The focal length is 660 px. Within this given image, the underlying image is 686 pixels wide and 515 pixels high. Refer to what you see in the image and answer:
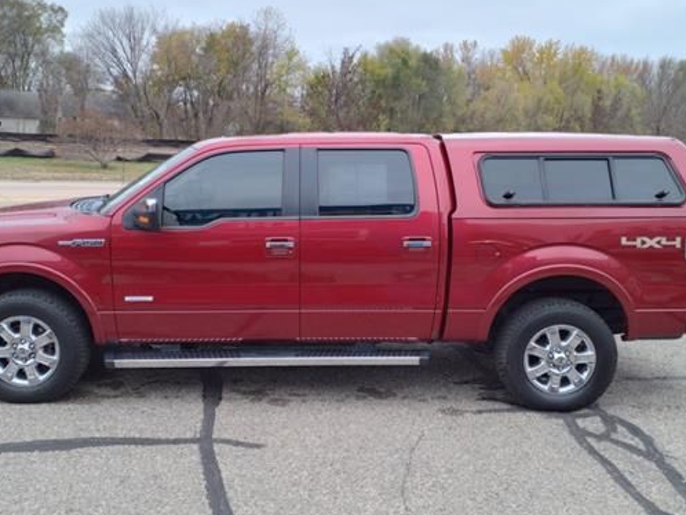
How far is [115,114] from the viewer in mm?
54716

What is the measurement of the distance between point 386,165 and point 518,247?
1086 mm

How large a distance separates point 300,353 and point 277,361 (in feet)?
0.72

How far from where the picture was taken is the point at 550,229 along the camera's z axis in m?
4.66

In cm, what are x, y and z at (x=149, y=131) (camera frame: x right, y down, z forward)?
(-1646, -1072, 5576)

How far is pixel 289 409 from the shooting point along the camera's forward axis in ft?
15.3

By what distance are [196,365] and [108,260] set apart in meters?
0.94

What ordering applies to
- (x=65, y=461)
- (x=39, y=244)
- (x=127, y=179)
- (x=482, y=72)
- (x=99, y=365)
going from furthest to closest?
(x=482, y=72) > (x=127, y=179) > (x=99, y=365) > (x=39, y=244) > (x=65, y=461)

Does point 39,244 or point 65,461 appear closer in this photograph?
point 65,461

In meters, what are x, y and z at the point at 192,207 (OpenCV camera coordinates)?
(-1.06, -0.35, 4.61)

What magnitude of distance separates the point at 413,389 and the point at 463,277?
1.06 metres

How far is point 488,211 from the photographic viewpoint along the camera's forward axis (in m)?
4.65

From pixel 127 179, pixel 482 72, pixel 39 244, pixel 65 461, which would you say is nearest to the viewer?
pixel 65 461

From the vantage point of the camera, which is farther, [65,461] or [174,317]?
[174,317]

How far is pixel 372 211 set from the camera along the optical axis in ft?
15.2

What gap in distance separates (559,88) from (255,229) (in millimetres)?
45059

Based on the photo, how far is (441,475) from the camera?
378cm

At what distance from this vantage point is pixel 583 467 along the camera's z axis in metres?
3.94

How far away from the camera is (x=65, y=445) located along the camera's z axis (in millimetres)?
4003

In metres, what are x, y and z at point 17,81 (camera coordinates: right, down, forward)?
(-34.81, -18.76, 69.52)

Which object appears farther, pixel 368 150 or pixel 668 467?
pixel 368 150

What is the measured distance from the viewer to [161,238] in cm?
452

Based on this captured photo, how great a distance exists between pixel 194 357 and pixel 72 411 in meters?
0.91
